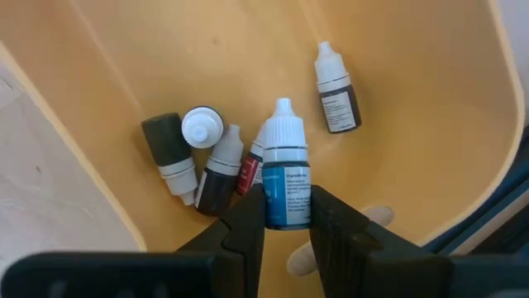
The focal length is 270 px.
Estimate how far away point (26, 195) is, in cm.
14.1
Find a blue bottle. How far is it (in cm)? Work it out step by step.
Position in the image: (285, 154)
Edges: (286, 98), (286, 229)
Size in pixels = 229 - 98 = 131 px
Actual size ≈ 4.9 cm
Distance = focal length · actual size / size in pixels = 270 · 4.9 / 131 = 10.1 cm
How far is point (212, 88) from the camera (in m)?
0.144
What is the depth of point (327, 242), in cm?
8.4
